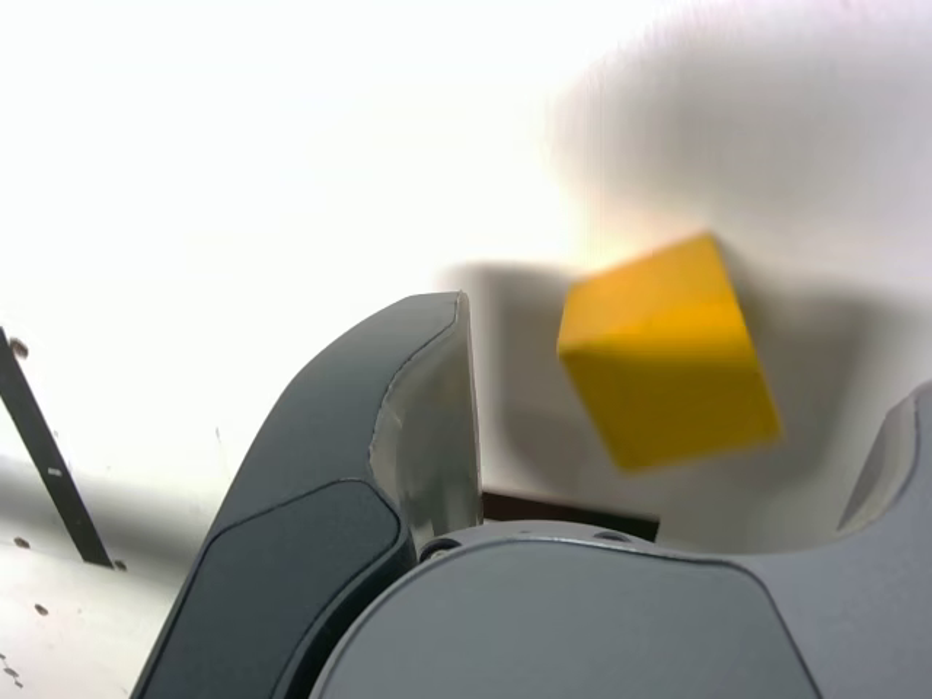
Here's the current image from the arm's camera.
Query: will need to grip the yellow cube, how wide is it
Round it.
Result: 4 cm
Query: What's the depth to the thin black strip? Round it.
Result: 27 cm
